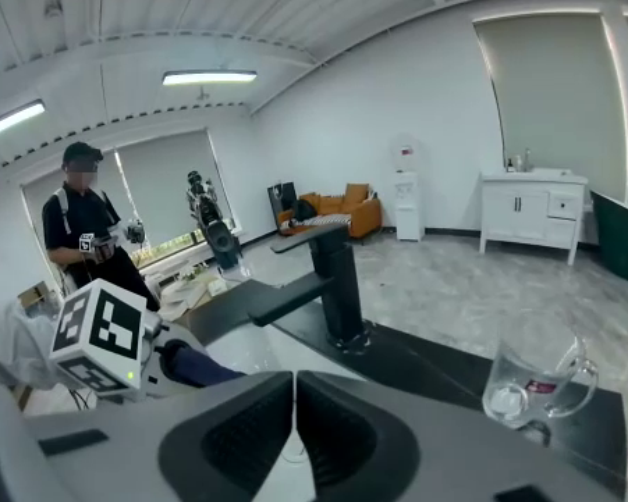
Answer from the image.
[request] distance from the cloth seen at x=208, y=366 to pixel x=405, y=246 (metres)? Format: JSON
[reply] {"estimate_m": 2.64}
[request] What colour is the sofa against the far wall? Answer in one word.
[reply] Orange
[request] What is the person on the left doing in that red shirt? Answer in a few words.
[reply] The shirt is black, not red.
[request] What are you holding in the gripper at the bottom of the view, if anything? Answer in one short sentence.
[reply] I don't appear to be holding anything in that gripper.
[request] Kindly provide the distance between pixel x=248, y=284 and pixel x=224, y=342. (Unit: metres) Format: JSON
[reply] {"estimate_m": 0.23}
